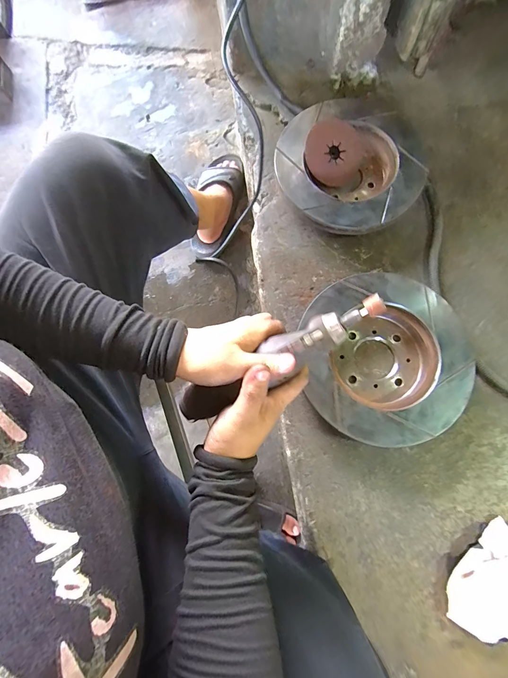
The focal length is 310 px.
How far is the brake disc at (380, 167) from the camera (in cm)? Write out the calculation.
Endpoints: (273, 167), (427, 167)
Real span ≈ 27.5 cm
Span in pixels = 427 - 273 = 154 px
Depth = focal length · real span / span in pixels = 310 · 27.5 / 154 = 55.4 cm
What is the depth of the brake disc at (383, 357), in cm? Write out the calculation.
Endpoints: (388, 273), (388, 448)
Real span ≈ 27.1 cm
Span in pixels = 448 - 273 = 175 px
Depth = focal length · real span / span in pixels = 310 · 27.1 / 175 = 48.0 cm
